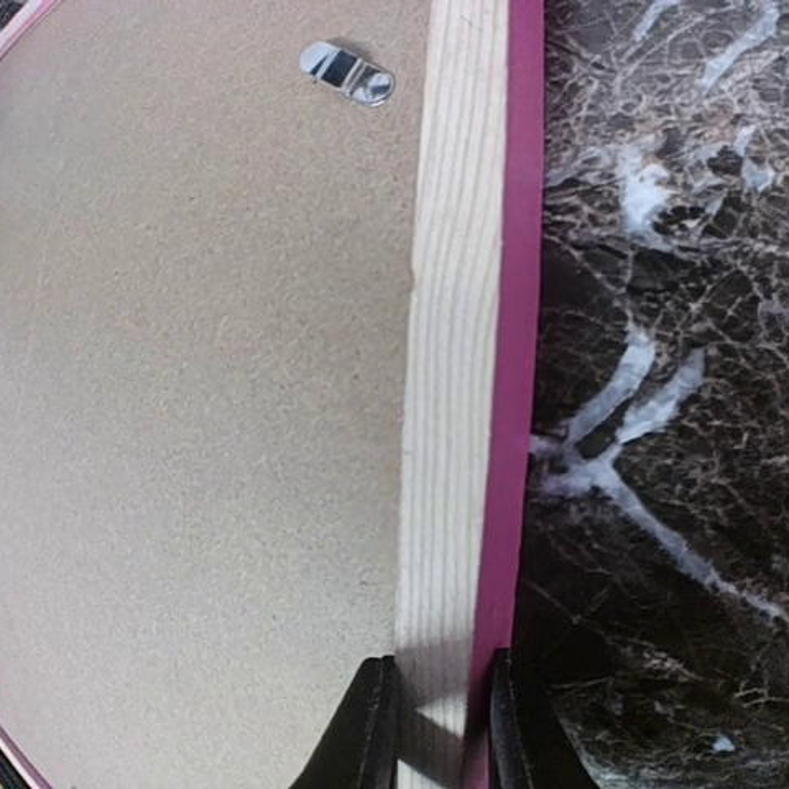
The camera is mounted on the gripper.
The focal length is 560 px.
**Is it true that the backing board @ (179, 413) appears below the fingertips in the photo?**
no

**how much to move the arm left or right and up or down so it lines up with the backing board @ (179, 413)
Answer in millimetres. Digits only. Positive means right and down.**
-69, -25

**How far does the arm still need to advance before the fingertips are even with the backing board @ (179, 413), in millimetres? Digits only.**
58

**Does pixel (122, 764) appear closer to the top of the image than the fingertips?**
no

